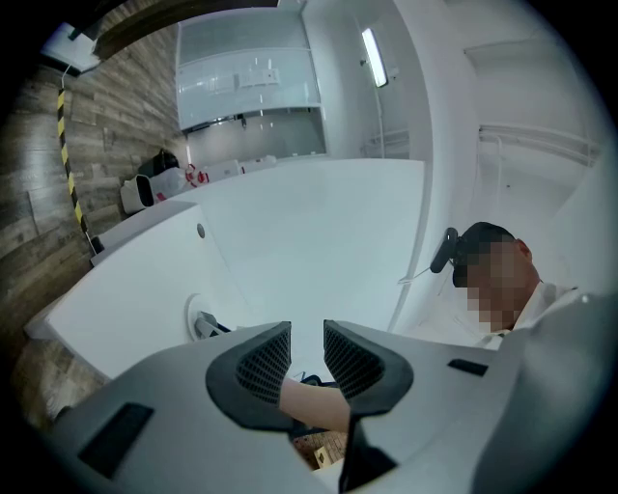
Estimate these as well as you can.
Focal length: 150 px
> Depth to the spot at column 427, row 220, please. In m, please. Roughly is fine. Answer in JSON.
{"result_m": 1.01}
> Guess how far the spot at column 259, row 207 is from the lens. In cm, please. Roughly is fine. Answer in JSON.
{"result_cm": 63}
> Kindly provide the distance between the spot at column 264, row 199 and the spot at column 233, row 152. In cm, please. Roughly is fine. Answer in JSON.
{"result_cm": 246}
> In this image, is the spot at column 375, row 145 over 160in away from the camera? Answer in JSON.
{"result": false}
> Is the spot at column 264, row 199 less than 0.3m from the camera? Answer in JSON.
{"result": false}
